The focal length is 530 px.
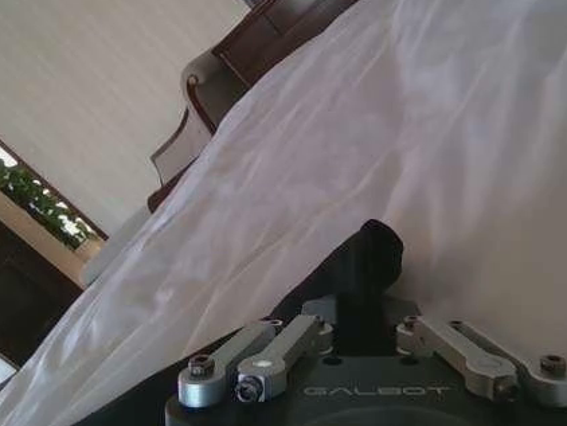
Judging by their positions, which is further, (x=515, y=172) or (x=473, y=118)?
(x=473, y=118)

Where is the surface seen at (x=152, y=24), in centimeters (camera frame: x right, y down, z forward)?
(-89.5, -129.8, 366.1)

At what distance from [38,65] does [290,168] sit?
4.084 m

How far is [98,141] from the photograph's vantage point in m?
4.249

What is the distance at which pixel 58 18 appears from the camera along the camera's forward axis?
3.793 metres

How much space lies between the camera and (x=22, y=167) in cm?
454.6

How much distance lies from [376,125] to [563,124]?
0.238 m

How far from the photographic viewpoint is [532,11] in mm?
341

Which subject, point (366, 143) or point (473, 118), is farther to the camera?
point (366, 143)

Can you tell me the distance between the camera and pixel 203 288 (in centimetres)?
43.3

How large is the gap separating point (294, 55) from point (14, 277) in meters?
4.450

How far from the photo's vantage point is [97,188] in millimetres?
4488

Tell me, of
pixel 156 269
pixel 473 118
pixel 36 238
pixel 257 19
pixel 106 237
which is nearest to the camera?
pixel 473 118

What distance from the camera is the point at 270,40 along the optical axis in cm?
306.3

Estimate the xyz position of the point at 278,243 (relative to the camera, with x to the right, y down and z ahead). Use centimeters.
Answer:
(-0.3, 2.2, 38.0)

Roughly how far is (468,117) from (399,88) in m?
0.181

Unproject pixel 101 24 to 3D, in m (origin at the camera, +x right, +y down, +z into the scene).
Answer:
(-1.265, -1.319, 3.745)

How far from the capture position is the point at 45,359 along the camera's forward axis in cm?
67.9

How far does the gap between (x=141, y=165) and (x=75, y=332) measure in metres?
3.740

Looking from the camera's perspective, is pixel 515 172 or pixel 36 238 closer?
pixel 515 172

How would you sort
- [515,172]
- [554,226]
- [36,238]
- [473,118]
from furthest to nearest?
[36,238] → [473,118] → [515,172] → [554,226]

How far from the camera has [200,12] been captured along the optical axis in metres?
3.544

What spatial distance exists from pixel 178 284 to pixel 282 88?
0.618m
